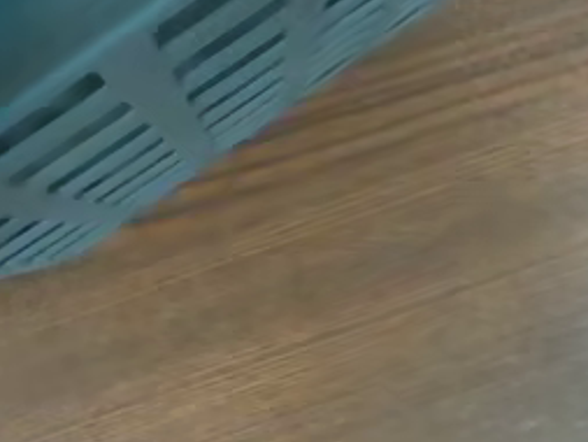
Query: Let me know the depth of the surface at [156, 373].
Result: The estimated depth of the surface at [156, 373] from the camera is 32.4 centimeters.
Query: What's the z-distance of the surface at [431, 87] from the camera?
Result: The surface at [431, 87] appears at a camera distance of 33.4 centimeters.
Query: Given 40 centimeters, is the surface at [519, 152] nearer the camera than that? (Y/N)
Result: Y.
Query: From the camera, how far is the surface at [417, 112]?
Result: From where the picture was taken, the surface at [417, 112] is about 33.3 centimeters away.
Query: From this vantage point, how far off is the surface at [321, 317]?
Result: The surface at [321, 317] is at a depth of 32.5 centimeters.
